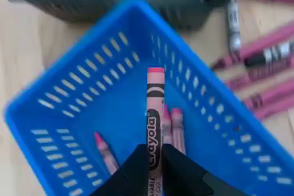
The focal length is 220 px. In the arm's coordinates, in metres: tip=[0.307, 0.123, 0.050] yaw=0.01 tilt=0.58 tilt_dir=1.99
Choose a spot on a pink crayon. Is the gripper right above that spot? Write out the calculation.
Pink crayon: pixel (153, 120)
Where the gripper would land: (170, 152)
Error right in the image: about 0.000 m
Error up in the image: about 0.014 m
Image right, in the arm's axes = (cos(yaw), sin(yaw)) = (cos(0.01), sin(0.01)) = (1.000, 0.010)
Image up, in the arm's axes = (-sin(yaw), cos(yaw)) = (-0.010, 1.000)
Move = error right * image right + error up * image up = 0.000 * (1.000, 0.010) + 0.014 * (-0.010, 1.000) = (0.000, 0.014) m
New position = tip + move = (0.307, 0.123) + (0.000, 0.014) = (0.307, 0.137) m
Distance to move = sqrt(0.000^2 + 0.014^2) = 0.014 m
Lined up (within 0.02 m)? 0.014 < 0.02, so yes
